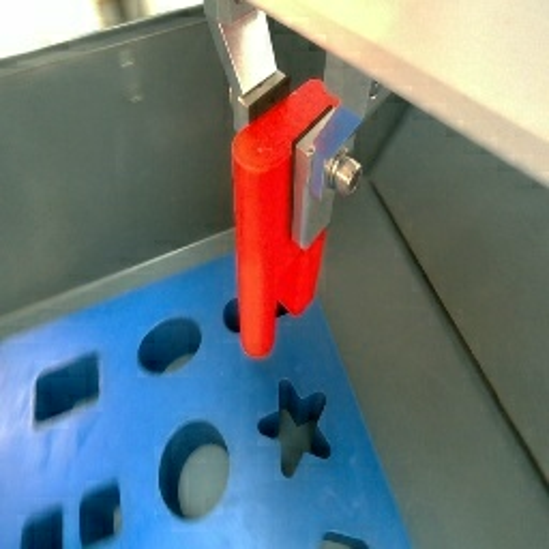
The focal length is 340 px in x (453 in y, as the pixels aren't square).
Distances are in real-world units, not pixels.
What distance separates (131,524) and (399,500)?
0.588 ft

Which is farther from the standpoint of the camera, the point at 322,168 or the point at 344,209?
the point at 344,209

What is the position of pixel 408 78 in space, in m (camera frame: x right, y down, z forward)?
(0.029, -0.031, 0.069)

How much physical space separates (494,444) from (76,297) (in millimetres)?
368

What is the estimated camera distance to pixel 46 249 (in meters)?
0.289

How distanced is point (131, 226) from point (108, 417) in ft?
0.462

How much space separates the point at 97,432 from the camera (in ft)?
0.695

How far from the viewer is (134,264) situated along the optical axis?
326 millimetres

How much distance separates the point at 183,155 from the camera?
29.4 cm

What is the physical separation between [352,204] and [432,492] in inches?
8.36

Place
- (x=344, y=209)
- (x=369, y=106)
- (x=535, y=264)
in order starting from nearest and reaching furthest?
(x=369, y=106) → (x=535, y=264) → (x=344, y=209)

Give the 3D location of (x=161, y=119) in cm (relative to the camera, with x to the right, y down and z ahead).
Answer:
(-8.7, -9.6, 27.3)

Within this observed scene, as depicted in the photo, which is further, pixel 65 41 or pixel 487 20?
pixel 65 41

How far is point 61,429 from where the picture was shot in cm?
21.2

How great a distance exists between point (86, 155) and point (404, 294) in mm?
288

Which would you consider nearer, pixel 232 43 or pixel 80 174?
pixel 232 43

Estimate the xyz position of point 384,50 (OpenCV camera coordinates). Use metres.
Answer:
(0.025, -0.035, 0.070)

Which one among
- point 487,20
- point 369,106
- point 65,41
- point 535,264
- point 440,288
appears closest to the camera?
point 487,20

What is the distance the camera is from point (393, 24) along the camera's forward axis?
0.226ft

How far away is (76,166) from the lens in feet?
0.873

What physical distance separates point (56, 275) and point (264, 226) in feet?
0.862

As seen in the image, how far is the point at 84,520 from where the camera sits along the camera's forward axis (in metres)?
0.195

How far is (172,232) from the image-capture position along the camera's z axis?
32.6 centimetres
